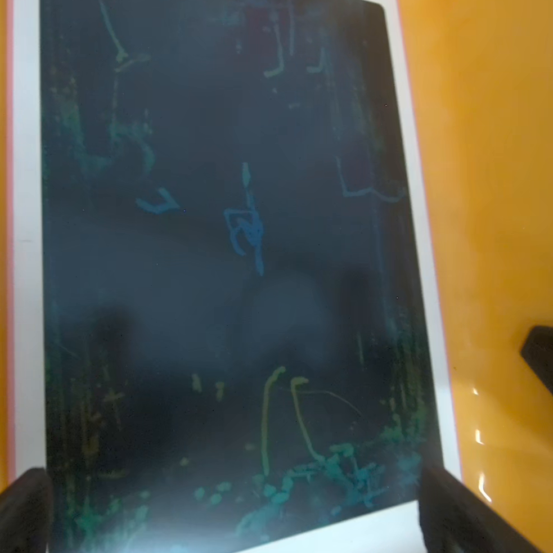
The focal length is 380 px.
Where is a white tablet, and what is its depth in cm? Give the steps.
Position in the image: (233, 399)
Opposite edges: (11, 283), (435, 281)
Size in pixels = sqrt((435 - 11)^2 + (283 - 281)^2) = 424 px
Physical size ≈ 18.0 cm
Depth = focal length * physical size / size in pixels = 380 * 18.0 / 424 = 16.1 cm
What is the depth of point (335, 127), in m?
0.175
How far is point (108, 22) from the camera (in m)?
0.148
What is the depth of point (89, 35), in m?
0.145
